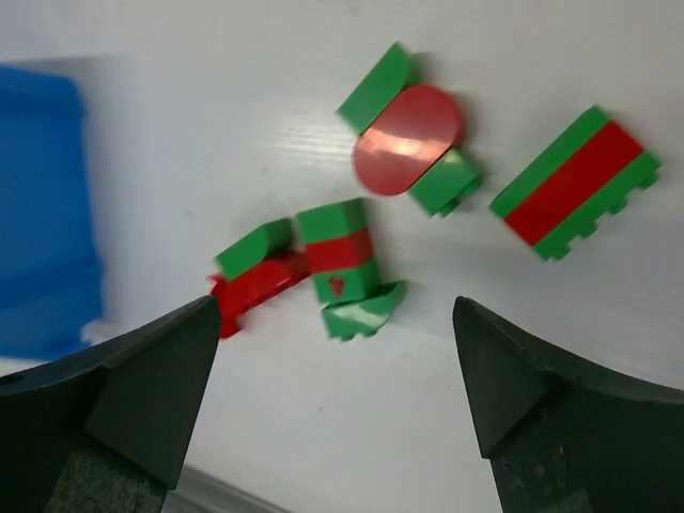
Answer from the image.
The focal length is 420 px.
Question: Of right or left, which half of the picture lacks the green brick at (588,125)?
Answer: left

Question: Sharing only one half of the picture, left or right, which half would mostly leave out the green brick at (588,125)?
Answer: left

